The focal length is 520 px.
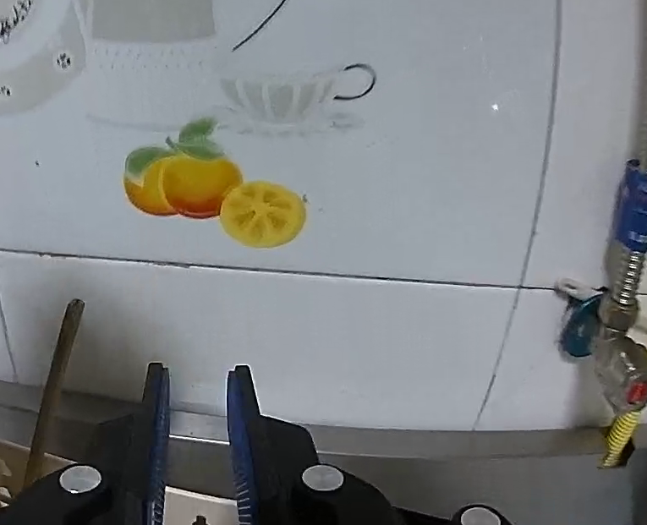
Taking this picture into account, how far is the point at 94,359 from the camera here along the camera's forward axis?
1.046ft

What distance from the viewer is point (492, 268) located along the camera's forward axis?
29.4cm

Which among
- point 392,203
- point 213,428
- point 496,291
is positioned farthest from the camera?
point 213,428

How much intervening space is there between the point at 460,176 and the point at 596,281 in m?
0.118

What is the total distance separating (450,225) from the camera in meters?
0.282

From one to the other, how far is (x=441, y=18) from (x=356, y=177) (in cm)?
9.5

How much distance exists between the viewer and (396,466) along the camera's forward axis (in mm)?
323

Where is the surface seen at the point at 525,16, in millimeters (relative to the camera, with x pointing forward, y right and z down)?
(235, 112, -123)

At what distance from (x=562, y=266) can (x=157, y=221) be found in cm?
24.1

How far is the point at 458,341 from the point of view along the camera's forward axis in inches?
12.35

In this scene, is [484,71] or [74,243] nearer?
[484,71]

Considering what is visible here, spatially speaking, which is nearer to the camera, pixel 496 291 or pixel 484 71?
pixel 484 71

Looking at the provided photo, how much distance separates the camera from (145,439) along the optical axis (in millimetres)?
86

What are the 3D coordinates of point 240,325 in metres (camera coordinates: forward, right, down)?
(0.307, -0.049, 0.037)

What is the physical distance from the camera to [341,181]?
27.1 cm

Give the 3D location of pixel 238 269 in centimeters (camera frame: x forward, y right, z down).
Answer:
(29.3, -4.8, 0.4)

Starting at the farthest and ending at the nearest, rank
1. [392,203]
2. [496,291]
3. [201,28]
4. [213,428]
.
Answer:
1. [213,428]
2. [496,291]
3. [392,203]
4. [201,28]

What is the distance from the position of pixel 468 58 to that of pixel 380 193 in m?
0.085

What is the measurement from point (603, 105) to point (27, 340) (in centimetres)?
39.4

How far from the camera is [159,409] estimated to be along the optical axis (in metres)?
0.097

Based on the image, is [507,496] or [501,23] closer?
[501,23]

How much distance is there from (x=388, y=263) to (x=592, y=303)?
5.29 inches

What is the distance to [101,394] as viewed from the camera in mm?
332
